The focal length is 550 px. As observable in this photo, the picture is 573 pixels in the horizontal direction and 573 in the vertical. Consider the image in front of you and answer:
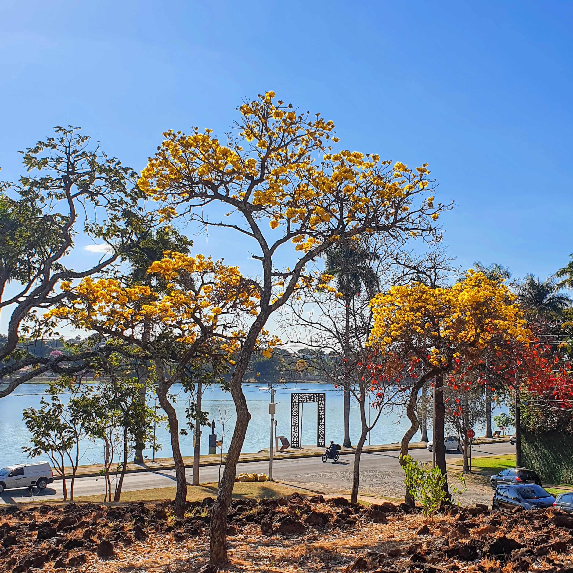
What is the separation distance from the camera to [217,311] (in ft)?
43.0

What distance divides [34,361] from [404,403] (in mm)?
11812

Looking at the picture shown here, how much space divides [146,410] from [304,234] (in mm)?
11103

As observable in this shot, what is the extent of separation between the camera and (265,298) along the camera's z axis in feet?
29.5

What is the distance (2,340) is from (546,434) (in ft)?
127

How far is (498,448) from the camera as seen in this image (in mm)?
47938

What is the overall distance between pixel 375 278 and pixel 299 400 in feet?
95.6

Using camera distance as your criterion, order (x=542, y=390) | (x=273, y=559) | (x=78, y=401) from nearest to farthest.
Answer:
(x=273, y=559) → (x=542, y=390) → (x=78, y=401)

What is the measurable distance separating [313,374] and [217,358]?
15.7 feet

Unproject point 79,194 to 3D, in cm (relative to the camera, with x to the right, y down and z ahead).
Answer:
(-704, -312, 1872)

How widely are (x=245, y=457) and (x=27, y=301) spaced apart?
2171cm

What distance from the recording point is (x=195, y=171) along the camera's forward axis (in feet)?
33.8

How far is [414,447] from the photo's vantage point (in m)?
45.4

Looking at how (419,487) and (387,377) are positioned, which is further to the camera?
(387,377)

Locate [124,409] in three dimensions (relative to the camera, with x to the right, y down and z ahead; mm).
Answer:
(-5564, 4215, 18906)

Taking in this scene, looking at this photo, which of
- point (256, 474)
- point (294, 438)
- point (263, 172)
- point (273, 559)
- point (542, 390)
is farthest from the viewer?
point (294, 438)

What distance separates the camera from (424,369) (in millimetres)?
15703

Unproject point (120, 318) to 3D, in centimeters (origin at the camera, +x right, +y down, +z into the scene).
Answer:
(-418, 82, 1389)

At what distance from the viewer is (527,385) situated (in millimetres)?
14344

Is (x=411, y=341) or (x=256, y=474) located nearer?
(x=411, y=341)

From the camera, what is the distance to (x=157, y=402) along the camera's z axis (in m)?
29.6

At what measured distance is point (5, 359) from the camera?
66.0 ft

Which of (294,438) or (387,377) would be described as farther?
(294,438)
